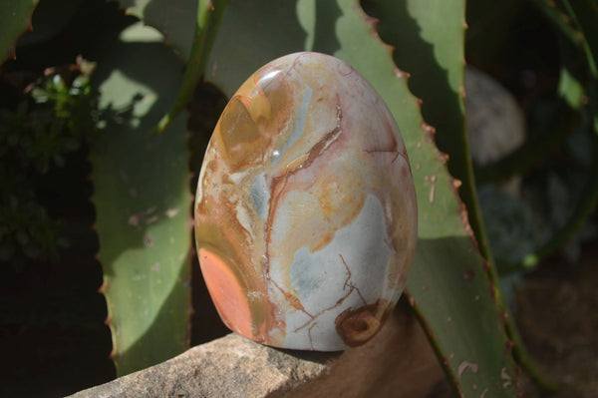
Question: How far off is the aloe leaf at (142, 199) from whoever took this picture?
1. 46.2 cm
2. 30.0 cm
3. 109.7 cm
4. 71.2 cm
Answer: 1. 46.2 cm

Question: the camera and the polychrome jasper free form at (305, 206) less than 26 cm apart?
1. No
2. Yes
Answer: 1. No

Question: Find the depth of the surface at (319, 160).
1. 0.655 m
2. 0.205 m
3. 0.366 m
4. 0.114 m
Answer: 3. 0.366 m

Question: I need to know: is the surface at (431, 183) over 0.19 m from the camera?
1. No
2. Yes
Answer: 2. Yes

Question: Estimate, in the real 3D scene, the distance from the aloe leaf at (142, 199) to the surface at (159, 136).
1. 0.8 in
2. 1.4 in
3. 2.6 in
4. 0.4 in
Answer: 2. 1.4 in

